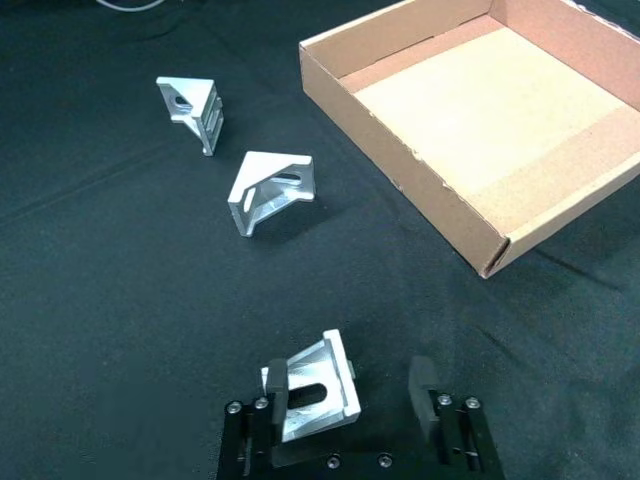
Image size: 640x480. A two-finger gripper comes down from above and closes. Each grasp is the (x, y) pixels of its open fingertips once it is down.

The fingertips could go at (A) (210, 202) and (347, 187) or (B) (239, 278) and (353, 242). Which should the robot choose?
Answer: A

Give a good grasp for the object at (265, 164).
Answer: [[206, 226], [332, 171]]

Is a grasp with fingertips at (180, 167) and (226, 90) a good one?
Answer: Yes

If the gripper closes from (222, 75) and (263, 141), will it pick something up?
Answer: No

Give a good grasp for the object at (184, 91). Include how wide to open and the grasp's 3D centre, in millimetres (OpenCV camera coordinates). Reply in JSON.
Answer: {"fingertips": [[174, 131], [240, 110]], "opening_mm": 49, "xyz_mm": [-80, -87, 284]}

